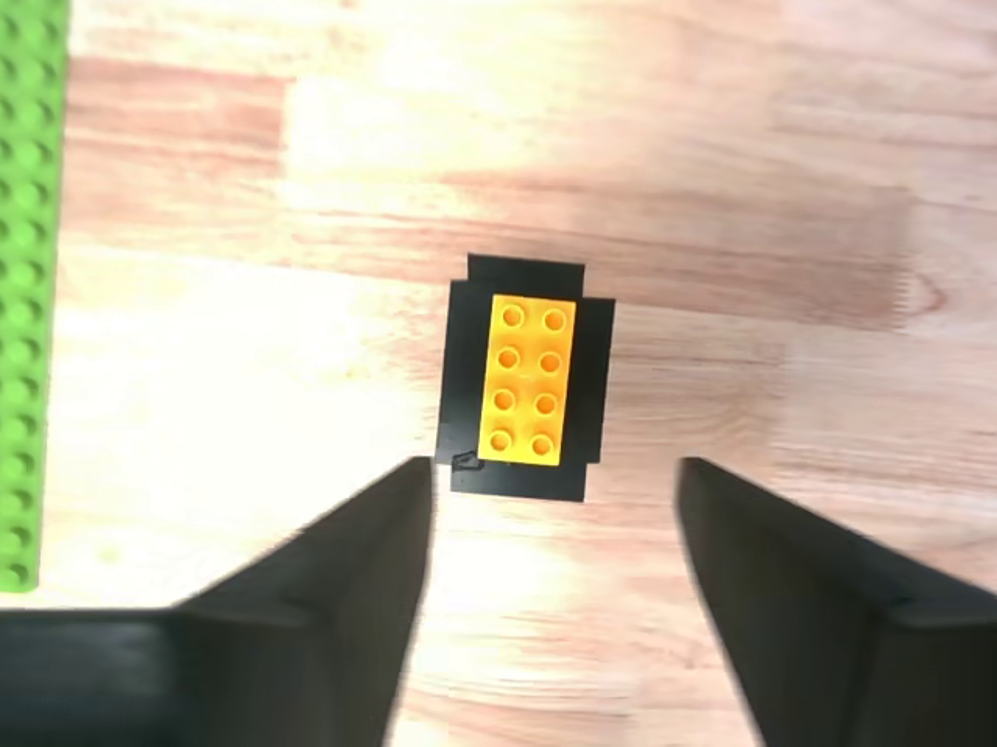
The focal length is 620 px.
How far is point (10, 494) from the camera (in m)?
0.263
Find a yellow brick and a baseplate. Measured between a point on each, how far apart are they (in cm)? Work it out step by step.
Yellow brick: pixel (531, 333), depth: about 24.1 cm
Baseplate: pixel (33, 97), depth: about 25.2 cm
Offset across the image: about 22.8 cm
Depth offset = 25.2 - 24.1 = 1.1 cm
Straight-line distance = sqrt(offset across the image^2 + depth offset^2) = sqrt(22.8^2 + 1.1^2) = 22.8 cm
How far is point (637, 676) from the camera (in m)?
0.272
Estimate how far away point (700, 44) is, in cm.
25.4
